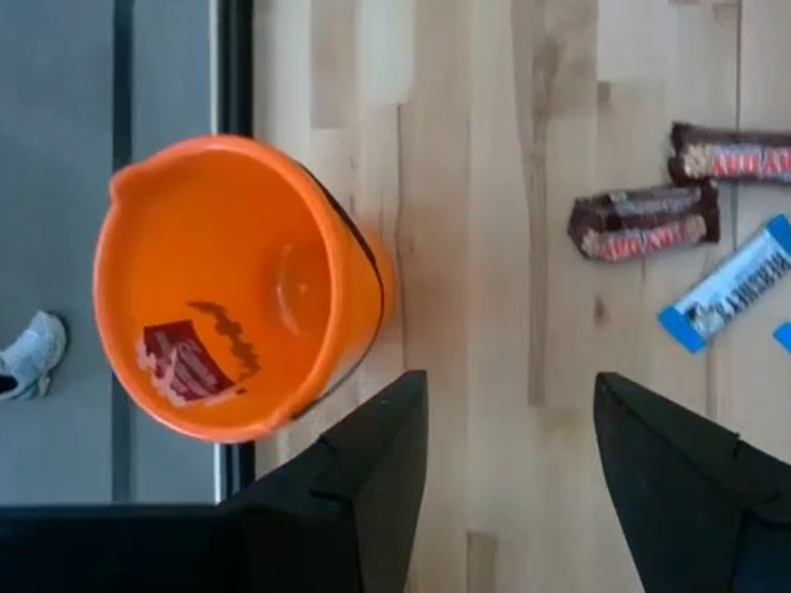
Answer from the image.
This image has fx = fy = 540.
**Question:** does the tool need to go right to center on the brown candy bar @ x=776, y=157
A: Yes
B: No
**Answer:** A

**Question:** does the tool need to go right to center on the orange basket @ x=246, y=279
A: Yes
B: No
**Answer:** B

**Question:** Determine the axial distance between the fingertips and the brown candy bar @ x=776, y=157.
A: 0.320 meters
B: 0.225 meters
**Answer:** B

**Question:** My hand camera: how far up or down to the brown candy bar @ x=776, y=157 from my aim?
A: down 0.029 meters
B: up 0.029 meters
**Answer:** B

